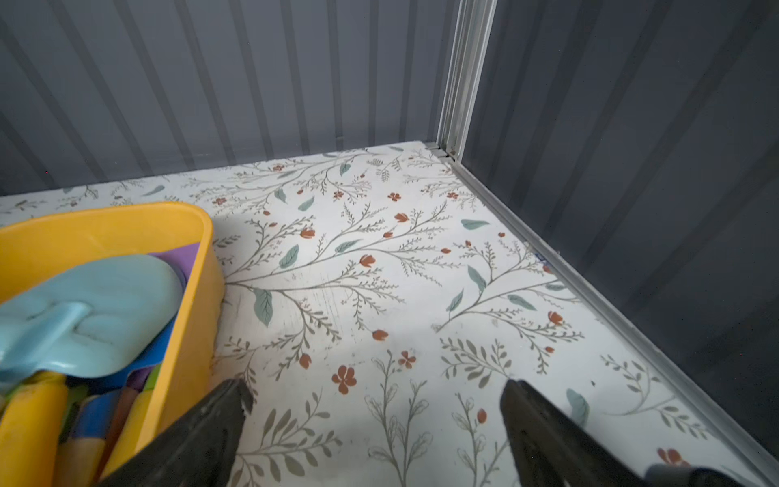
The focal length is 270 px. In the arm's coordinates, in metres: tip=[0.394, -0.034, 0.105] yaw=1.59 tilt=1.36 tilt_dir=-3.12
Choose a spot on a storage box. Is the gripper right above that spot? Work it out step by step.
Storage box: pixel (198, 337)
Spot straight below the gripper: (375, 474)
Offset right in the image ≈ -0.109 m
Offset up in the image ≈ 0.051 m
Image right, in the arm's axes = (cos(yaw), sin(yaw)) = (cos(1.59), sin(1.59)) = (-0.019, 1.000)
Image up, in the arm's axes = (-sin(yaw), cos(yaw)) = (-1.000, -0.019)
Move = offset right × image right + offset up × image up = -0.109 × (-0.019, 1.000) + 0.051 × (-1.000, -0.019) = (-0.049, -0.110) m
New position = tip + move = (0.394, -0.034) + (-0.049, -0.110) = (0.345, -0.144) m
Distance to move = √((-0.049)² + (-0.110)²) = 0.120 m
Lined up (within 0.02 m)? 0.120 ≥ 0.02, so no
